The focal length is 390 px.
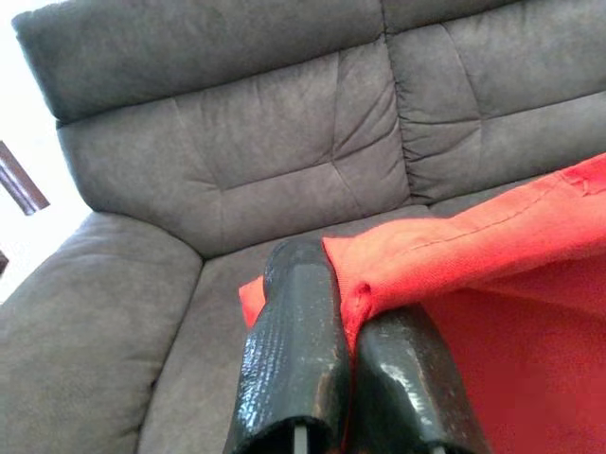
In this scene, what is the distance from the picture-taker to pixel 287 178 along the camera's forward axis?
2.431 feet

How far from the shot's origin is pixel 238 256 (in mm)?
754

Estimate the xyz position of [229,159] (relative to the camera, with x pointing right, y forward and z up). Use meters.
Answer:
(-0.143, 0.730, 0.129)

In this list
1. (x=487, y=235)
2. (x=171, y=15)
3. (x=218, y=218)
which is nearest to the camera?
(x=487, y=235)

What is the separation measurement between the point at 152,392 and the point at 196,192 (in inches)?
14.50

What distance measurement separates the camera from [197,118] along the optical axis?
72.1cm

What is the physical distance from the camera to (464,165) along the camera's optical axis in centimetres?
73.9

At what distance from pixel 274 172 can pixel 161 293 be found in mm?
299

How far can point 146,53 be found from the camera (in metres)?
0.669

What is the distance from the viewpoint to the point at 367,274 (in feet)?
0.206

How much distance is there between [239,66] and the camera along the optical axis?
69.6 centimetres

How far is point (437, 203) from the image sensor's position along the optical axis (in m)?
0.763

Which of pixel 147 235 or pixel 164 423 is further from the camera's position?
pixel 147 235

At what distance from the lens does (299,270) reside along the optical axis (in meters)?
0.070

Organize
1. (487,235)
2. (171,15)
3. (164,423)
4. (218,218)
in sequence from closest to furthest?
1. (487,235)
2. (164,423)
3. (171,15)
4. (218,218)

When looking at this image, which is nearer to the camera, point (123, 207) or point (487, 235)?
point (487, 235)

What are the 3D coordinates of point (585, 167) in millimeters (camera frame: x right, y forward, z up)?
(54, 72, 11)

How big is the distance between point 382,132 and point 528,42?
0.992ft

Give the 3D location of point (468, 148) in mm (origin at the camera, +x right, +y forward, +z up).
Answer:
(315, 732, 151)

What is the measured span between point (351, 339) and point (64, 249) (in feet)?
2.539

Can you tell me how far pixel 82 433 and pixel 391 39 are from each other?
0.765 m

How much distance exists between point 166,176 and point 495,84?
2.107 feet

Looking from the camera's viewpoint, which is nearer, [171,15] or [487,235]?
[487,235]
